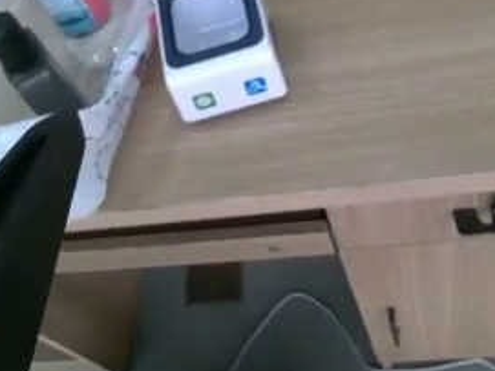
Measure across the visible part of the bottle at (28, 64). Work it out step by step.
True span ≈ 3.7 cm
Edge pixels: (11, 83), (44, 48)
Apparent span = sqrt((44 - 11)^2 + (83 - 48)^2) = 48 px
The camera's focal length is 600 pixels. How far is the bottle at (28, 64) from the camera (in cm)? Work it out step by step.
Distance from the camera = focal length * true span / apparent span = 600 * 3.7 / 48 = 46.2 cm
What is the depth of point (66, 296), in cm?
100.8
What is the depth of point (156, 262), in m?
0.61
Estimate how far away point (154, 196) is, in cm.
50.1
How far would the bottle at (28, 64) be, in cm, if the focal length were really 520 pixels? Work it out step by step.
Distance from the camera = focal length * true span / apparent span = 520 * 3.7 / 48 = 40.1 cm
